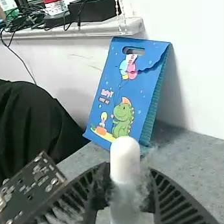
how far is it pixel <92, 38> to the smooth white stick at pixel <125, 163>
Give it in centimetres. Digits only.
70.8
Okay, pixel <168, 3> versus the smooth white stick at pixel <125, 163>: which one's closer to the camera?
smooth white stick at pixel <125, 163>
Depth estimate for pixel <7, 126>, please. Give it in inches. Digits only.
38.1
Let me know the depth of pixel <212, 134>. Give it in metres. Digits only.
0.641
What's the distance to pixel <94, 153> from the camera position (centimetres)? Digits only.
73.7
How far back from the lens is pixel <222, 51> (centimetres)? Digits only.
52.2
